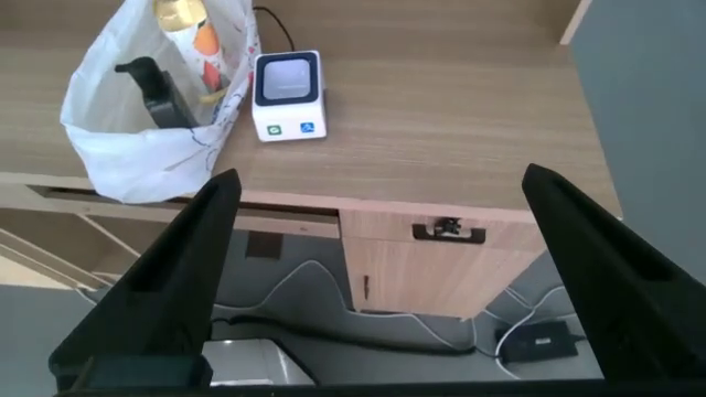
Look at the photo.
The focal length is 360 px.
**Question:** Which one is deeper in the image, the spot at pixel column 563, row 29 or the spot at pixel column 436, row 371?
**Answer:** The spot at pixel column 436, row 371.

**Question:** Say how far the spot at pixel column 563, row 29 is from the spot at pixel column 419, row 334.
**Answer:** Approx. 84.2 centimeters.

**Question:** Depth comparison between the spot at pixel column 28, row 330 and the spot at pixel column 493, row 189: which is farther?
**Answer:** The spot at pixel column 28, row 330.

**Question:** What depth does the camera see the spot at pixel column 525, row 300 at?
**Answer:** Approx. 107.5 centimeters.

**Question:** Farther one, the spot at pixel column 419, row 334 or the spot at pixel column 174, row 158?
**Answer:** The spot at pixel column 419, row 334.

